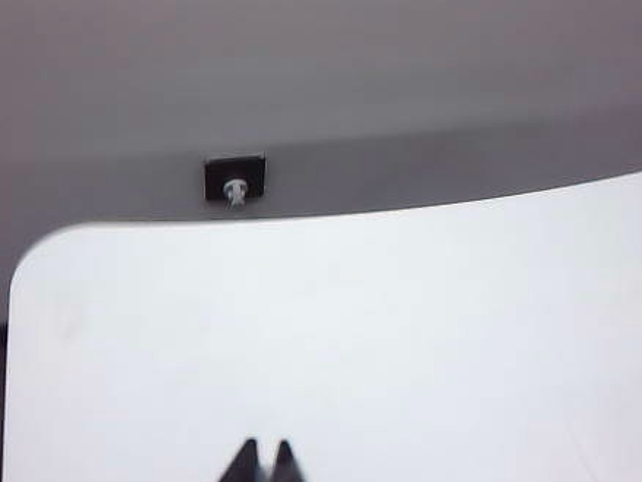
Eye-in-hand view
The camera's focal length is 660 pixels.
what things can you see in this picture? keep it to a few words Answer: white surface, small dark square fitting, grey background, dark gripper tips
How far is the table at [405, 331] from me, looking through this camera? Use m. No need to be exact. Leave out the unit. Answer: 0.48
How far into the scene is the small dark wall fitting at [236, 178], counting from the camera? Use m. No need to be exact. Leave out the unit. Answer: 1.00
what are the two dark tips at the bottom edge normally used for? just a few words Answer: gripping and picking things up
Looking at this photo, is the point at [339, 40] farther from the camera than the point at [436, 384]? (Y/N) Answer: Y.
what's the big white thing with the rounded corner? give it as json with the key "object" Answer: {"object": "flat white surface, looks like a tabletop"}
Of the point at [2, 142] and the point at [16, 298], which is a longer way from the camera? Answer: point at [2, 142]
